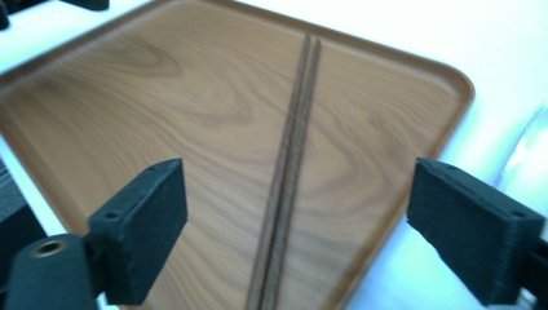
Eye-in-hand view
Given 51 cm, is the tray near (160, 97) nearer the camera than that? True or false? True
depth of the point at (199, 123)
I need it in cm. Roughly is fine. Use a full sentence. The distance between the lens and the point at (199, 123) is 22 cm.
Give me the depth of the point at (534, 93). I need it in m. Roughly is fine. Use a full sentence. From the viewpoint of this photo, the point at (534, 93) is 0.21 m away.
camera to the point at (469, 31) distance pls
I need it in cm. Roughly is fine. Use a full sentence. Measured from the camera, the point at (469, 31) is 26 cm away.
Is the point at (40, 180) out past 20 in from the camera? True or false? False
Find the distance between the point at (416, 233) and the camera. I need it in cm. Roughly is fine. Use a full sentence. Along the camera's viewing axis, the point at (416, 233) is 15 cm out.
